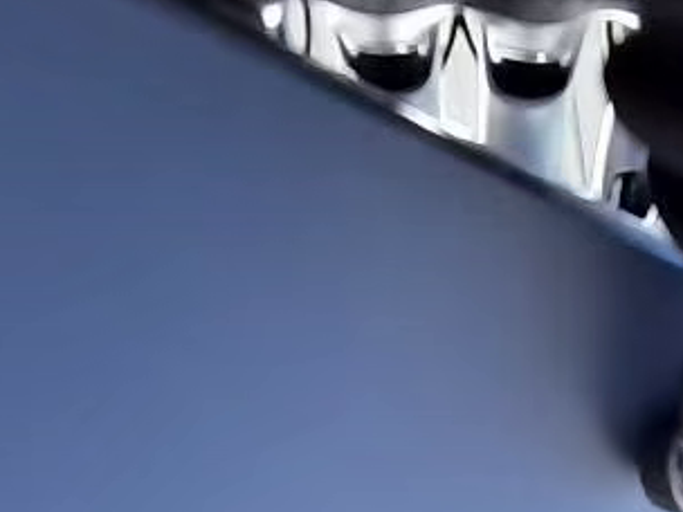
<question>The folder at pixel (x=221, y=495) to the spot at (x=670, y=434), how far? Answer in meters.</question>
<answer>0.061 meters</answer>
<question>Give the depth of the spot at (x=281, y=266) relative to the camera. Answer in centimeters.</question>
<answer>7.2 centimeters</answer>
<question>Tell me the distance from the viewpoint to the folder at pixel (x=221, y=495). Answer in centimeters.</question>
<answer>7.9 centimeters</answer>
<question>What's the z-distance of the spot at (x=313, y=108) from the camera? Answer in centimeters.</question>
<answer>6.9 centimeters</answer>
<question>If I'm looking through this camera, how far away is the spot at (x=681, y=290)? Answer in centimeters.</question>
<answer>8.5 centimeters</answer>
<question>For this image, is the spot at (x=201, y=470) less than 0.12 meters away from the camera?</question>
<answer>yep</answer>
